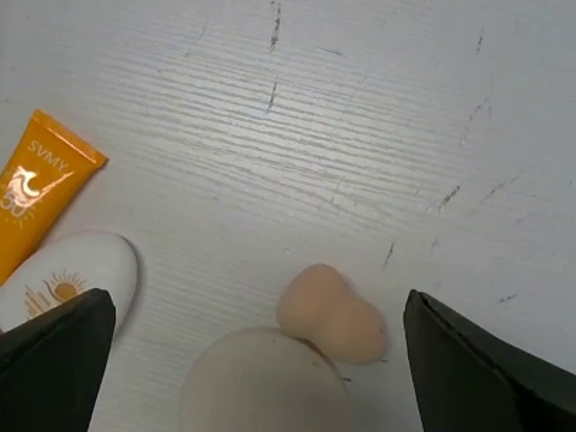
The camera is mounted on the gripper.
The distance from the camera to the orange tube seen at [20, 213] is 28.9 cm.
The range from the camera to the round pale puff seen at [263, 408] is 29.2 cm.
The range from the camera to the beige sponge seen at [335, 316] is 25.8 cm.
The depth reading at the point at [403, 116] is 28.9 cm.
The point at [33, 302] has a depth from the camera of 28.0 cm.
